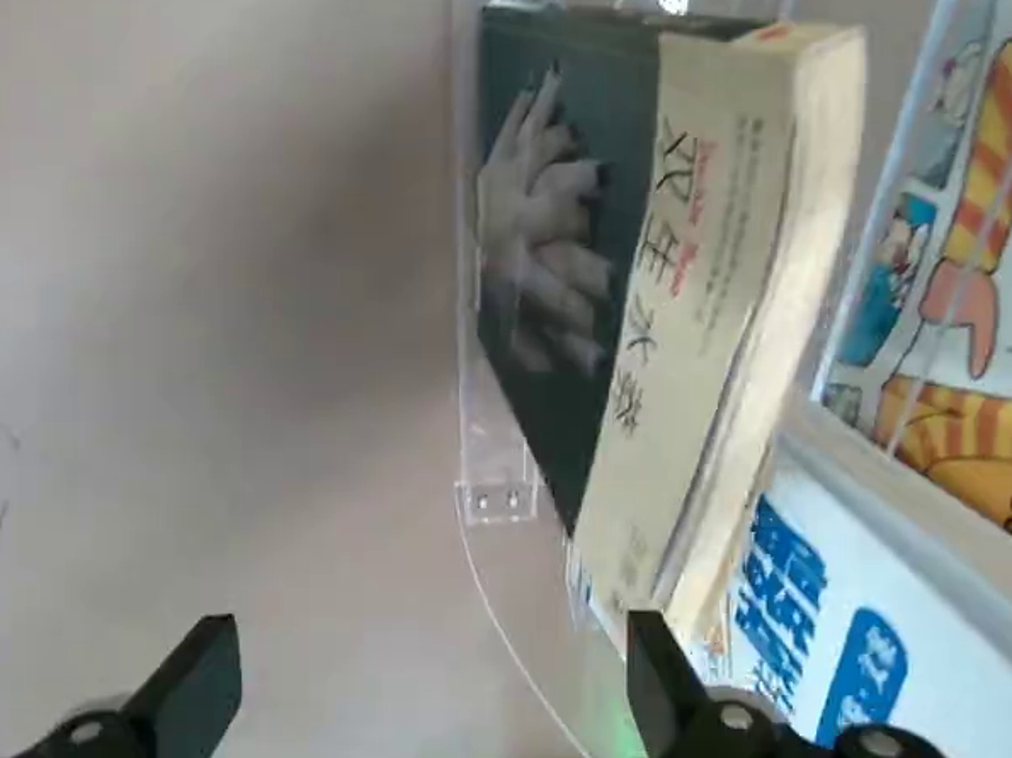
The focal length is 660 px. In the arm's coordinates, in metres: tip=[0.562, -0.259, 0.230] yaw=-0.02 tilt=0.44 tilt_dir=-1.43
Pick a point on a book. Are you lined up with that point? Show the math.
Book: pixel (667, 174)
Where the gripper would land: (427, 269)
Offset right in the picture ≈ 0.059 m
Offset up in the picture ≈ 0.089 m
Picture right, in the arm's axes = (cos(yaw), sin(yaw)) = (cos(-0.02), sin(-0.02)) = (1.000, -0.020)
Picture up, in the arm's axes = (-sin(yaw), cos(yaw)) = (0.020, 1.000)
Move = offset right · picture right + offset up · picture up = 0.059 · (1.000, -0.020) + 0.089 · (0.020, 1.000) = (0.061, 0.088) m
Goal = tip + move = (0.562, -0.259) + (0.061, 0.088) = (0.623, -0.171) m
Length of the move = √(0.061² + 0.088²) = 0.107 m
Lined up (within 0.02 m)? 0.107 ≥ 0.02, so no
